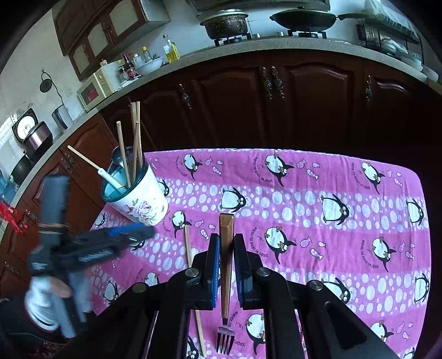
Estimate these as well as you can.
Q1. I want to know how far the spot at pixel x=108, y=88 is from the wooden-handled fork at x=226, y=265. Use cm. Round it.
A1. 153 cm

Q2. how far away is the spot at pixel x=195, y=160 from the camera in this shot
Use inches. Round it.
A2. 15 in

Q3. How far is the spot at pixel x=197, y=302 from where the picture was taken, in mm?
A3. 66 mm

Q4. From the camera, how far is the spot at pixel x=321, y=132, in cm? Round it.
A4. 65 cm

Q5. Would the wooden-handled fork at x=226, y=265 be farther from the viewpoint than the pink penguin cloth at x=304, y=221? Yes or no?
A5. no

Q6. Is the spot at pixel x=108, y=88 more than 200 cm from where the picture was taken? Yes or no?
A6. no

